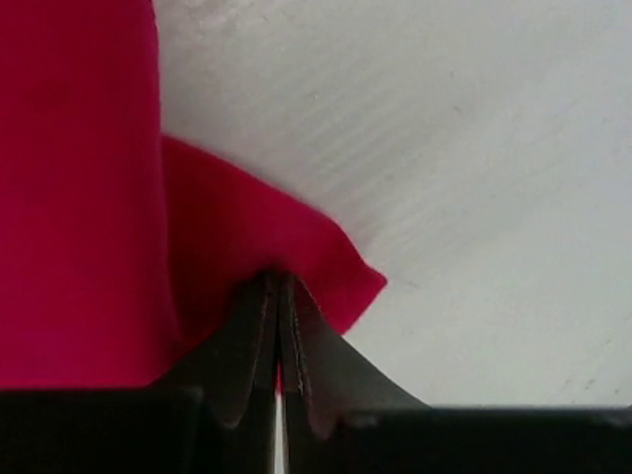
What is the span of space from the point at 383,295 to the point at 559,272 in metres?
0.065

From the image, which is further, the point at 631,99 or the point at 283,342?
the point at 631,99

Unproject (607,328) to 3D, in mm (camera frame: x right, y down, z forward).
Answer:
(108, 34, 234)

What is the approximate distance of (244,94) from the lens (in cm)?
11.8

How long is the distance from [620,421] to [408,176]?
0.381ft

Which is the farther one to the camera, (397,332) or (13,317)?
(397,332)

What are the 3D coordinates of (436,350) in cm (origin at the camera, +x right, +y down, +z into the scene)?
(3.8, 3.5, 19.7)

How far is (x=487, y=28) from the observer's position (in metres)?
0.131

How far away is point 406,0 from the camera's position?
12.0cm

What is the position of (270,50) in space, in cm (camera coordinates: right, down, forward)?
(-0.9, -3.5, 11.4)

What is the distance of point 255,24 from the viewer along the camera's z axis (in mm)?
110

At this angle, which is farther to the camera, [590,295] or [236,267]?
[590,295]

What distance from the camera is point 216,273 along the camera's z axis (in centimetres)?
13.8

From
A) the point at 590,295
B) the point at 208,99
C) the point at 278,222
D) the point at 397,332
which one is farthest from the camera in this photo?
the point at 590,295

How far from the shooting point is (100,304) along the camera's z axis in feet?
0.424

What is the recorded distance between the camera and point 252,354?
0.308 ft

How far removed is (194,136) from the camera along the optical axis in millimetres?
119

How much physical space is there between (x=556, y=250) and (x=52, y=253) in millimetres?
144

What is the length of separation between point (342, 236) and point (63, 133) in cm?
6.9

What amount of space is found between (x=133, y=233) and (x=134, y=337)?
0.028 metres

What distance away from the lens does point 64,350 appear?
134 mm

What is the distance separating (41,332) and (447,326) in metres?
0.117

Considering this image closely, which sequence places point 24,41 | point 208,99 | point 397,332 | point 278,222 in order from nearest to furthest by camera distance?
point 24,41, point 208,99, point 278,222, point 397,332
